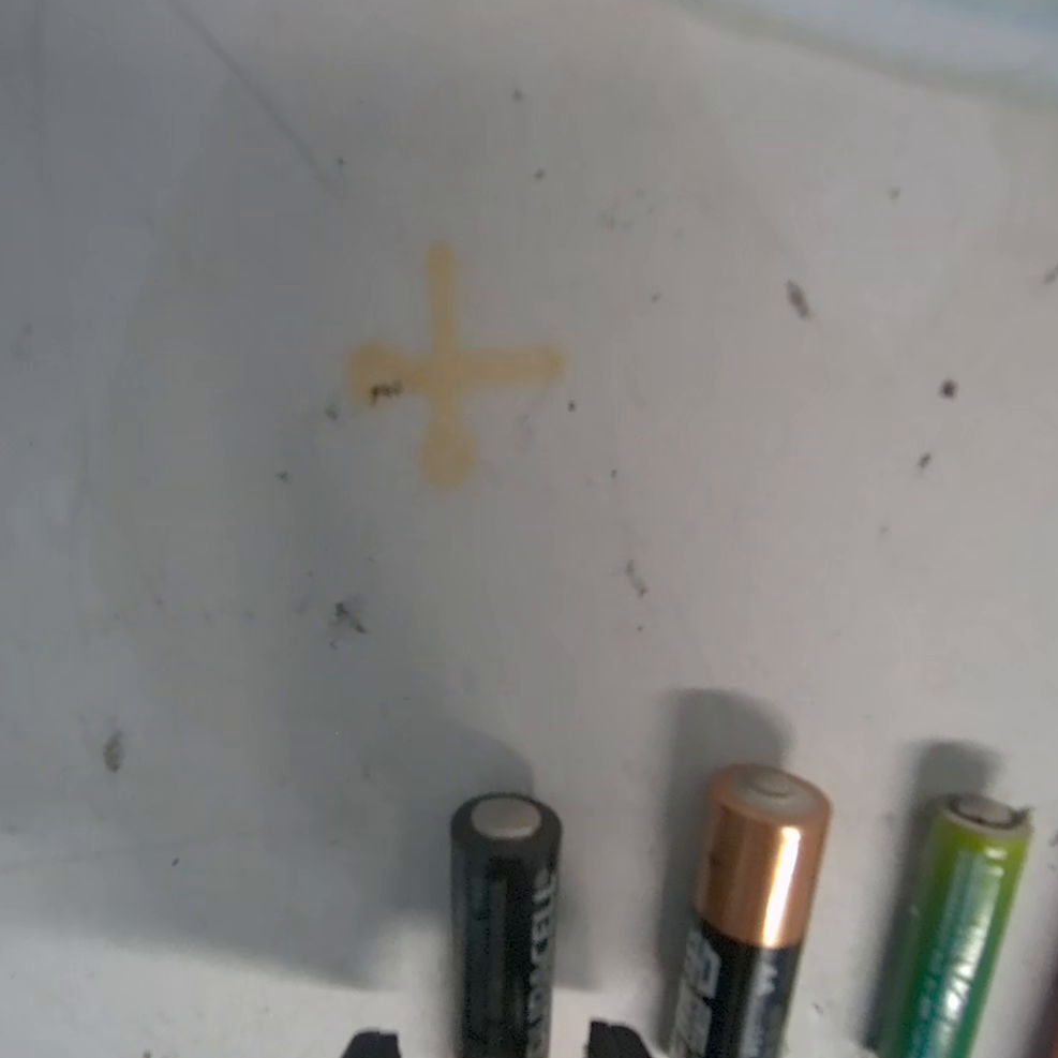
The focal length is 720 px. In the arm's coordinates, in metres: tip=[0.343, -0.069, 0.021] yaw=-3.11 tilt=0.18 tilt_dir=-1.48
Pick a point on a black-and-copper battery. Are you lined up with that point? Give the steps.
Black-and-copper battery: pixel (500, 978)
Where the gripper would land: (495, 1030)
Offset right in the image ~ 0.000 m
Offset up in the image ~ 0.011 m
Image right, in the arm's axes = (cos(yaw), sin(yaw)) = (cos(-3.11), sin(-3.11)) = (-1.000, -0.032)
Image up, in the arm's axes = (-sin(yaw), cos(yaw)) = (0.032, -1.000)
Move = offset right * image right + offset up * image up = 0.000 * (-1.000, -0.032) + 0.011 * (0.032, -1.000) = (0.000, -0.011) m
Goal = tip + move = (0.343, -0.069) + (0.000, -0.011) = (0.343, -0.080) m
Length of the move = sqrt(0.000**2 + (-0.011)**2) = 0.011 m
Lined up (within 0.02 m)? 0.011 < 0.02, so yes
